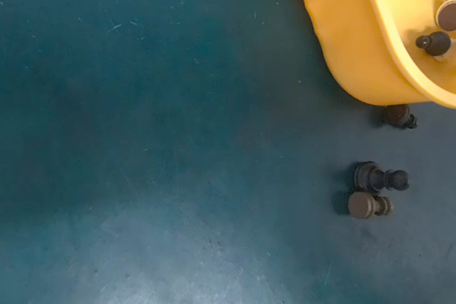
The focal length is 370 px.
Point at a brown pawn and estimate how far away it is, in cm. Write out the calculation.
Pixel: (366, 205)
Edges: (347, 205), (392, 205)
Size in pixels = 392 - 347 = 45 px
Actual size ≈ 2.8 cm
Depth = focal length · actual size / size in pixels = 370 · 2.8 / 45 = 23.0 cm
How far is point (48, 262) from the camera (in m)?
0.18
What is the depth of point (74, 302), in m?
0.18
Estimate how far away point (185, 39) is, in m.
0.21
